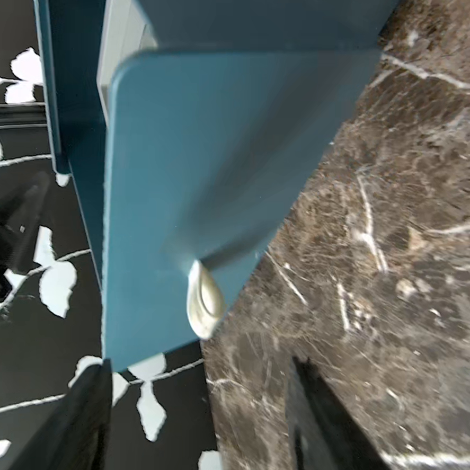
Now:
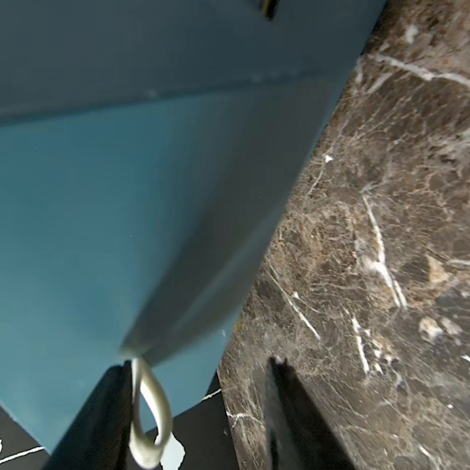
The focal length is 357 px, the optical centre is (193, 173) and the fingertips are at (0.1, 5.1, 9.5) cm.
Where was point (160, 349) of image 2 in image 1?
[214, 258]
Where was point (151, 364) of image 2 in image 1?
[208, 268]
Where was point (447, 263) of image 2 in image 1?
[425, 232]
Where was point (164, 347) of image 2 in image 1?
[216, 258]
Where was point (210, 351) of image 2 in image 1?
[240, 274]
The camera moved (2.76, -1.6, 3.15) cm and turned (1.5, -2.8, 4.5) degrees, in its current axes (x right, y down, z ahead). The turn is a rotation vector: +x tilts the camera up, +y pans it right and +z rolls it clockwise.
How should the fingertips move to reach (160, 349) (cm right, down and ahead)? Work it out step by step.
In image 1: (214, 258)
Lens distortion: small
Without the rotation = (214, 258) rotated by (-1.5, 2.8, -4.5) degrees = (239, 266)
Shift in y = 266 - 349 = -83 px
Pixels from centre = 266 - 173 = 93 px
Depth = (focal length × move down - pixels from centre × move ahead) / shift = (357 × (-1.6) - 93 × 3.15) / (-83) = (-571.2 - 292.95) / (-83) = -864.15 / (-83) = 10.4 cm
Right of the camera ≈ -1.0 cm
Down from the camera ≈ 4.8 cm
From the fingertips = (right, down, depth) - fingertips = (-1.0, 4.8, 10.4) - (0.1, 5.1, 9.5) = (-1.1, -0.3, 0.9) cm
Is that point where the fingertips would close? maybe
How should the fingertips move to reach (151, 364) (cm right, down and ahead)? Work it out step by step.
In image 1: (208, 268)
Lens distortion: small
Without the rotation = (208, 268) rotated by (-1.5, 2.8, -4.5) degrees = (234, 276)
Shift in y = 276 - 364 = -88 px
Pixels from centre = 276 - 173 = 103 px
Depth = (focal length × move down - pixels from centre × move ahead) / shift = (357 × (-1.6) - 103 × 3.15) / (-88) = (-571.2 - 324.45) / (-88) = -895.65 / (-88) = 10.2 cm
Right of the camera ≈ -1.2 cm
Down from the camera ≈ 5.1 cm
From the fingertips = (right, down, depth) - fingertips = (-1.2, 5.1, 10.2) - (0.1, 5.1, 9.5) = (-1.3, 0.0, 0.7) cm
Is that point where the fingertips would close? maybe
